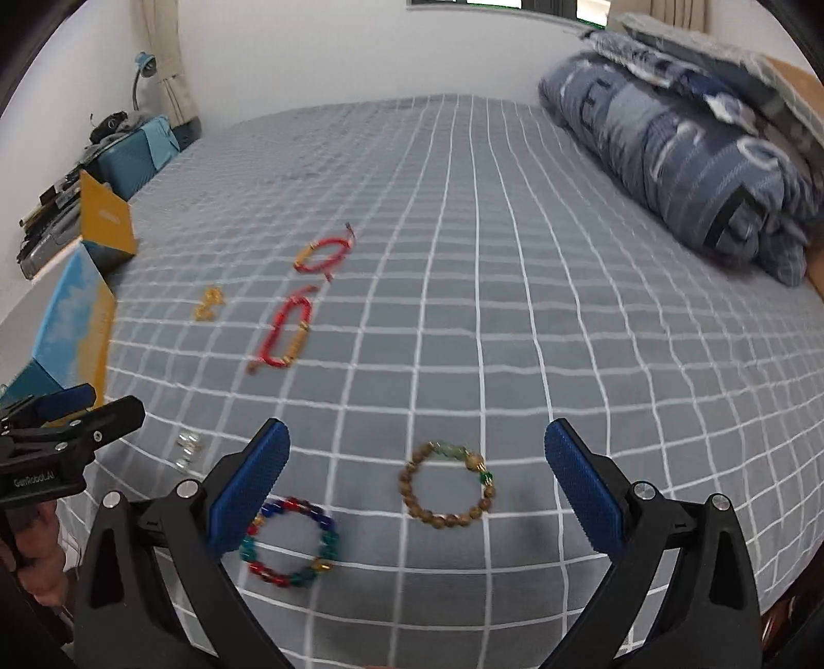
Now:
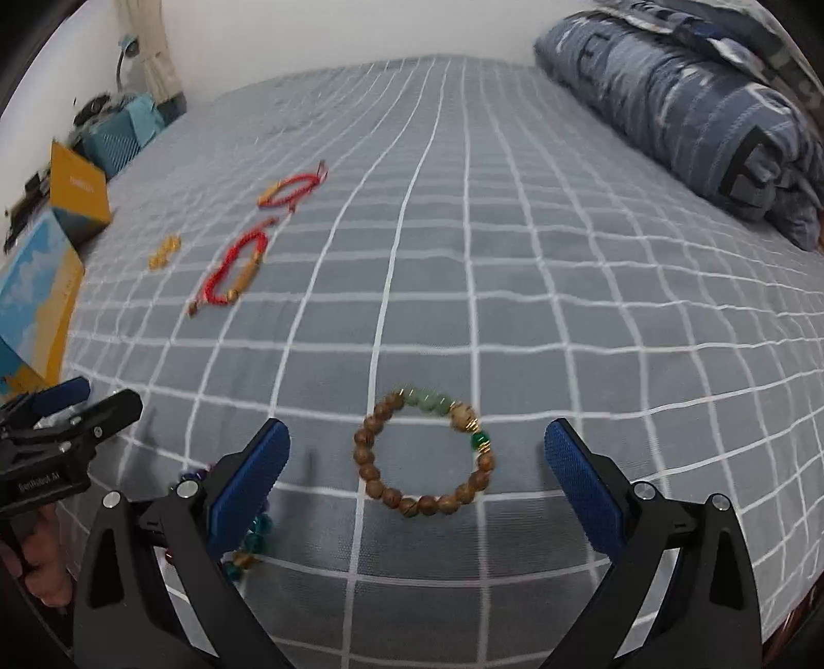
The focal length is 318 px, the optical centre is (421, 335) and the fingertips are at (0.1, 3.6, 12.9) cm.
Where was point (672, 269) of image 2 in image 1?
[645, 337]
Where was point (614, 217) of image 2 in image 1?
[601, 290]
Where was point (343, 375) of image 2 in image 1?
[387, 430]
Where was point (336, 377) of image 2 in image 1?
[382, 432]
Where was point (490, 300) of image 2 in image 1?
[495, 373]
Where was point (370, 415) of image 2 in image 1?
[409, 460]
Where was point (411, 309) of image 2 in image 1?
[436, 379]
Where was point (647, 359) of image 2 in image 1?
[612, 418]
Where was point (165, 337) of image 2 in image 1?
[225, 390]
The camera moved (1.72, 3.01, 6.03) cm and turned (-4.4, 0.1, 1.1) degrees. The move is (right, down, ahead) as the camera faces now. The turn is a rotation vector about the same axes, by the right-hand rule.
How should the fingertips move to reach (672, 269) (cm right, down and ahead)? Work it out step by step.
In image 1: (645, 337)
Lens distortion: too large to triangulate
Estimated depth ≈ 18.7 cm
Right of the camera ≈ 19.7 cm
Down from the camera ≈ -5.1 cm
Offset = (right, down, depth) - fingertips = (19.7, -5.1, 18.7) - (0.1, 3.6, 12.9) = (19.6, -8.7, 5.8) cm
Is that point where the fingertips would close? no
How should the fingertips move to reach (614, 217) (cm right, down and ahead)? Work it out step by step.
In image 1: (601, 290)
Lens distortion: too large to triangulate
Estimated depth ≈ 22.8 cm
Right of the camera ≈ 17.0 cm
Down from the camera ≈ -10.3 cm
Offset = (right, down, depth) - fingertips = (17.0, -10.3, 22.8) - (0.1, 3.6, 12.9) = (16.9, -13.9, 9.9) cm
Is that point where the fingertips would close? no
